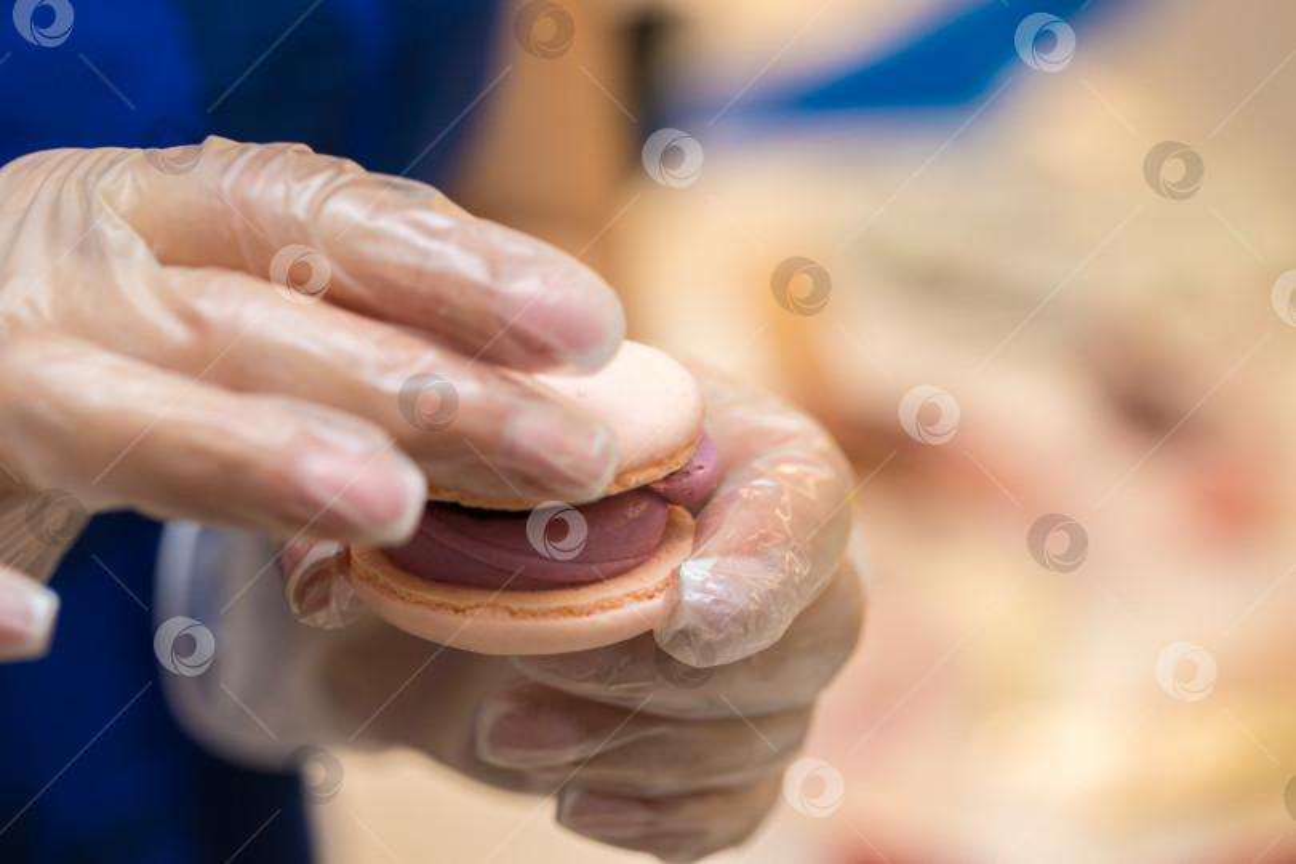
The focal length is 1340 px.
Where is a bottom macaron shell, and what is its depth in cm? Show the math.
Pixel: (524, 607)
Edges: (373, 610), (664, 594)
Span in pixels = sqrt((664 - 373)**2 + (610 - 594)**2) = 291 px
Real span ~ 4.3 cm
Depth = focal length * real span / span in pixels = 1340 * 4.3 / 291 = 19.8 cm
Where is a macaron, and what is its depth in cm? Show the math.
Pixel: (560, 541)
Edges: (416, 634), (701, 429)
Span in pixels = sqrt((701 - 416)**2 + (634 - 429)**2) = 351 px
Real span ~ 5.2 cm
Depth = focal length * real span / span in pixels = 1340 * 5.2 / 351 = 19.9 cm
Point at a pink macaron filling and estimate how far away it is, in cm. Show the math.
Pixel: (552, 535)
Edges: (396, 564), (709, 493)
Span in pixels = sqrt((709 - 396)**2 + (564 - 493)**2) = 321 px
Real span ~ 4.7 cm
Depth = focal length * real span / span in pixels = 1340 * 4.7 / 321 = 19.6 cm
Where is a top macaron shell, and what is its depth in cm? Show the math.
Pixel: (632, 418)
Edges: (431, 498), (696, 386)
Span in pixels = sqrt((696 - 431)**2 + (498 - 386)**2) = 288 px
Real span ~ 4.2 cm
Depth = focal length * real span / span in pixels = 1340 * 4.2 / 288 = 19.5 cm
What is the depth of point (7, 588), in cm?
14.5
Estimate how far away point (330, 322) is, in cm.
16.2
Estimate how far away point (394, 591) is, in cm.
20.0
